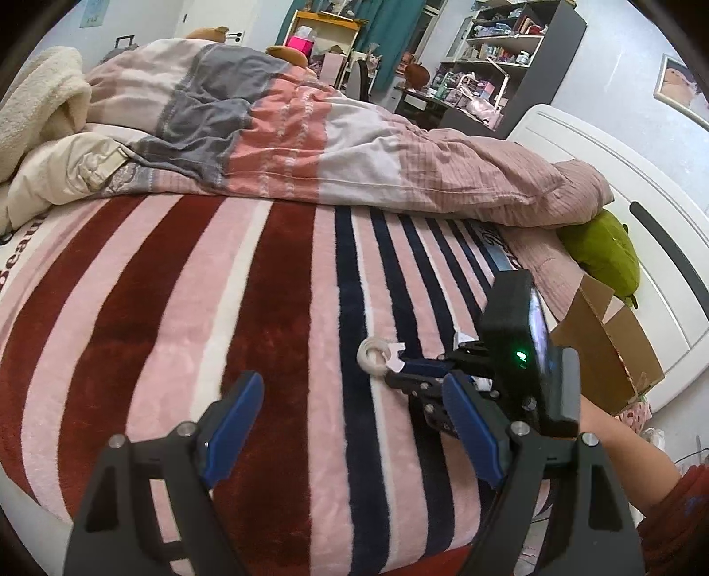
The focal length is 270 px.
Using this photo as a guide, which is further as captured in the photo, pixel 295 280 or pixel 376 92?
pixel 376 92

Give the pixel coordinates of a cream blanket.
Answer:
[40,115]

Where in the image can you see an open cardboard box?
(607, 346)

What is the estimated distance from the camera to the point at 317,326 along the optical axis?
279mm

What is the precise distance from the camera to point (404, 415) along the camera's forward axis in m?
0.244

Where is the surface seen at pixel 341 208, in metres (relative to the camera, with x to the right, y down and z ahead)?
(-0.020, -0.166, 0.474)

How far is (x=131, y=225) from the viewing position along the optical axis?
265 millimetres

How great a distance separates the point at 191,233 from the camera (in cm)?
30.0

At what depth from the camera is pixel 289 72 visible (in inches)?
17.60

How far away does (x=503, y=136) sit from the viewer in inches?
46.38

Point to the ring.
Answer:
(377, 355)

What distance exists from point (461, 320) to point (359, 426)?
0.231 metres

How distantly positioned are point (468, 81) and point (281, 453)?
243.2 cm

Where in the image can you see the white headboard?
(621,186)

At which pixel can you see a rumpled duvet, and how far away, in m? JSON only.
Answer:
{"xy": [310, 146], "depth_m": 0.407}

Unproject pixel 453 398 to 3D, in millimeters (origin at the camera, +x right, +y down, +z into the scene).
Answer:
(42, 41, 102)

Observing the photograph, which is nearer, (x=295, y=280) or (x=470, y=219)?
(x=295, y=280)

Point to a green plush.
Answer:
(603,253)

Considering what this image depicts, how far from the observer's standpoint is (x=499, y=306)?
14.7 centimetres

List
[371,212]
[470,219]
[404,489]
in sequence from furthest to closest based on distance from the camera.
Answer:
1. [470,219]
2. [371,212]
3. [404,489]

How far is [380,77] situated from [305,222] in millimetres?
2546

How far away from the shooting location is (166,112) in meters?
0.311

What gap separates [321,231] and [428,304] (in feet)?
0.625
